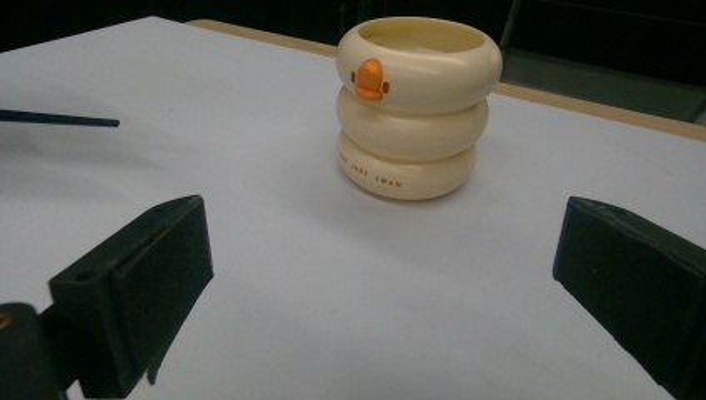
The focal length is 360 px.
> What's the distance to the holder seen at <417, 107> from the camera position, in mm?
Roughly 202 mm from the viewpoint.
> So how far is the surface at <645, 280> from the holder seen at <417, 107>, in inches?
Best guess: 5.9 in.
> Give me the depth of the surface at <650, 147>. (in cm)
31.6 cm.
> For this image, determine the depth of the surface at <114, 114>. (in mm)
Roughly 341 mm from the viewpoint.
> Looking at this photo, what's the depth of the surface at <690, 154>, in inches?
Approximately 12.1 in.
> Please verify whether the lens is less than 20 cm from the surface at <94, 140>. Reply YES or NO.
NO.
